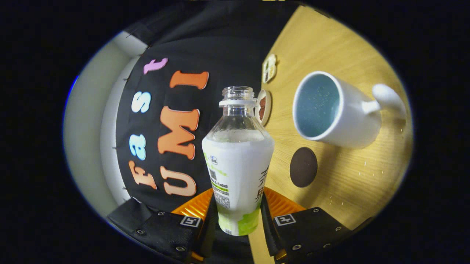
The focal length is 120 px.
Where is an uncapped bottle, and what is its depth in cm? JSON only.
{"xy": [238, 165], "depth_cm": 8.0}
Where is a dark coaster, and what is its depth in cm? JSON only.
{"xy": [303, 167], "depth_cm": 20.6}
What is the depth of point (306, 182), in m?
0.184
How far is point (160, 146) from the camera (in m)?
0.672
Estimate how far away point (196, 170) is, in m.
0.695
